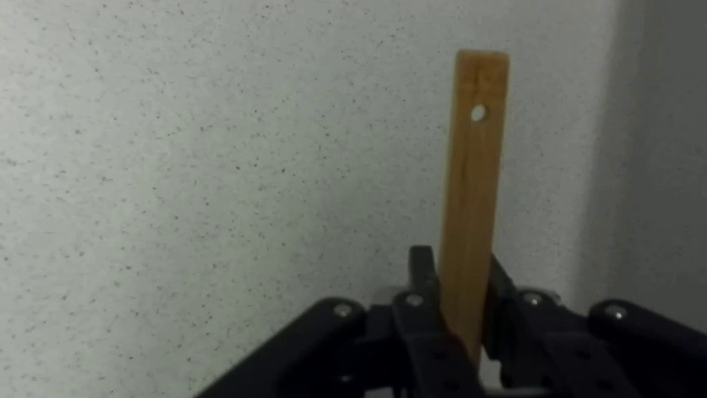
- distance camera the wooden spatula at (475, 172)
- About 129 millimeters.
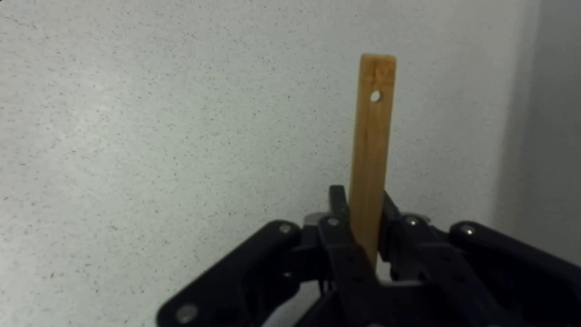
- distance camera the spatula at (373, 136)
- About 131 millimeters.
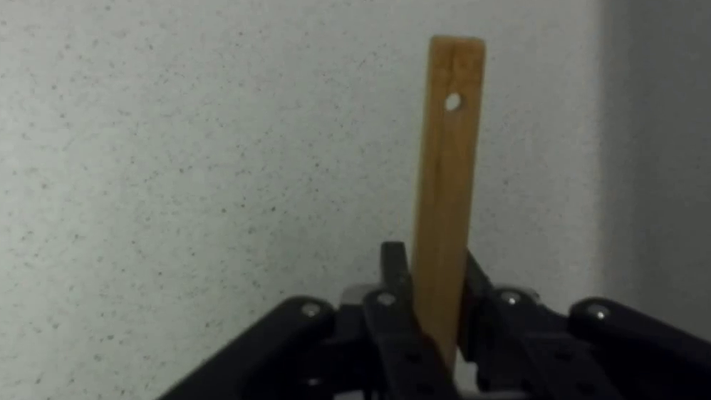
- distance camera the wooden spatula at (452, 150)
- About 131 millimeters.
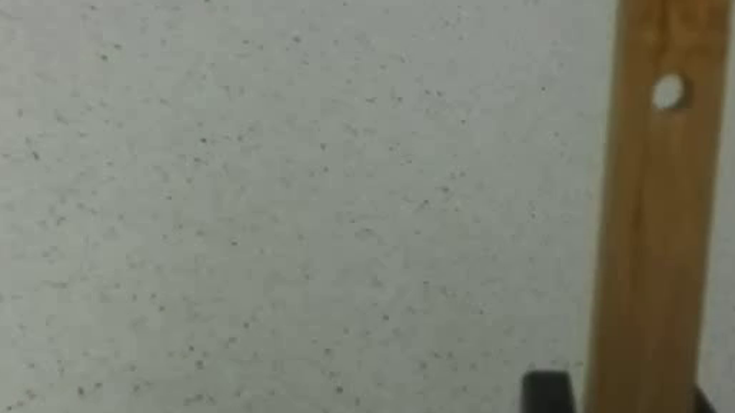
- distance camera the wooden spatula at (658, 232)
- About 130 millimeters.
